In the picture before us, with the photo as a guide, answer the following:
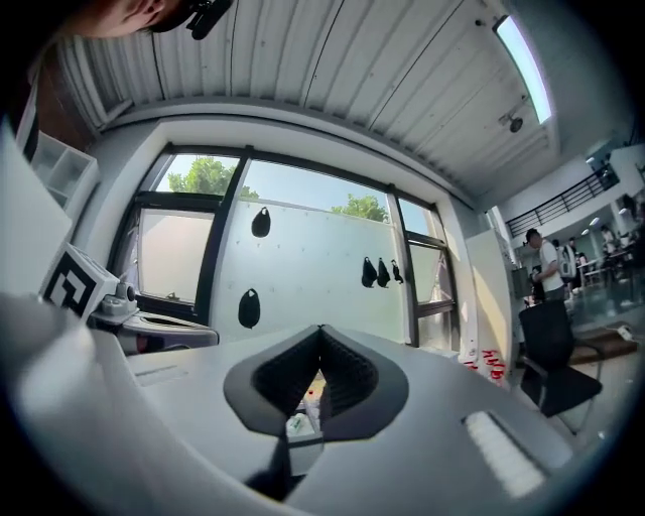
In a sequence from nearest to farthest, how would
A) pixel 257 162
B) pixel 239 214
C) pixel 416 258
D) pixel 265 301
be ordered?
1. pixel 265 301
2. pixel 239 214
3. pixel 257 162
4. pixel 416 258

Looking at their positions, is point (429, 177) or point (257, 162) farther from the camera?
point (429, 177)

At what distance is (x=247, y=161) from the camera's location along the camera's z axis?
1177mm

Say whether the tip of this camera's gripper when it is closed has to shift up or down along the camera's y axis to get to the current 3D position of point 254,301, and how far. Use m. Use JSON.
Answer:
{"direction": "down", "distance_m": 0.284}

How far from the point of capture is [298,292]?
1077 mm

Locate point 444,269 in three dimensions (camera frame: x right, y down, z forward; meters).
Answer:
(1.659, 0.240, 1.744)

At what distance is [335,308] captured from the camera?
3.696 ft

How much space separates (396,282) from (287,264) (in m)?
1.04

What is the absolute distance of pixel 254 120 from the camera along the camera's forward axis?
3.344ft

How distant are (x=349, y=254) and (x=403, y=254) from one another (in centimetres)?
62.4

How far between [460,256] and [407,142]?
5.193 ft

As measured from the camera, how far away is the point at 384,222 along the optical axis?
1625 millimetres

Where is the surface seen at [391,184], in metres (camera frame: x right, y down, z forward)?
(0.861, -0.842, 1.730)

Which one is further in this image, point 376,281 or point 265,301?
point 376,281

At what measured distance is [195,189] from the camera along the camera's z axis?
3.343 feet

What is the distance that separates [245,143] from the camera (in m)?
1.20

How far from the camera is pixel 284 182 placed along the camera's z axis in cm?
134.3

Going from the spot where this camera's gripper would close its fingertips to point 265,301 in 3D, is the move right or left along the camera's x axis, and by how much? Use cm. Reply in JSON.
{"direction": "left", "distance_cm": 38.5}

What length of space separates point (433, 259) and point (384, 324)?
118.9 centimetres

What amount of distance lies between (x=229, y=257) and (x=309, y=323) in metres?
0.74

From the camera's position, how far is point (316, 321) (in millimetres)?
1053

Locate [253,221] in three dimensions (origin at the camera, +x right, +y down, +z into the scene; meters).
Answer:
(-0.542, -0.241, 1.122)

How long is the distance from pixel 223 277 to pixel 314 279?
0.66 metres

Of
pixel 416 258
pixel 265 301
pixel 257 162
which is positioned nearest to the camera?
pixel 265 301

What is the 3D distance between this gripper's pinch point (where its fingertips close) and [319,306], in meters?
1.05

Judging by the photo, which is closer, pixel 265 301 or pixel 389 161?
pixel 265 301

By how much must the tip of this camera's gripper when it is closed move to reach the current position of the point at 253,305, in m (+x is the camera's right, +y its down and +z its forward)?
(-0.459, 0.309, 0.836)
